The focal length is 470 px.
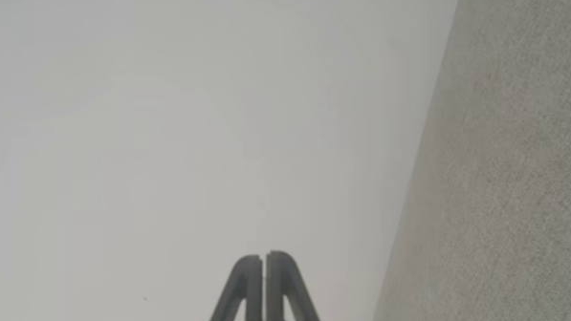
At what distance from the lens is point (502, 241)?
25.6 centimetres

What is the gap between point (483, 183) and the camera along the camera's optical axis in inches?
11.20

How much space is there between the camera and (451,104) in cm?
34.7

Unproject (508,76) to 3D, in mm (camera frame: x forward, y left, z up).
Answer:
(266, -122, 45)

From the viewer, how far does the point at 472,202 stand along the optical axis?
0.295 meters

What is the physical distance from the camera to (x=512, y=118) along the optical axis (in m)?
0.259

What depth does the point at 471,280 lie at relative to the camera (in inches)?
11.36

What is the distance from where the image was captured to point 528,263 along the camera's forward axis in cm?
23.2

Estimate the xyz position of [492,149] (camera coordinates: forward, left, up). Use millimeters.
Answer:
(277, -118, 6)

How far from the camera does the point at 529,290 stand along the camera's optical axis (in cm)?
22.9

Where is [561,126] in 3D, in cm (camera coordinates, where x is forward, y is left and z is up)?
(21.6, -12.3, 1.5)

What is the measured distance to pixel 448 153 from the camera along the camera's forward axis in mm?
342
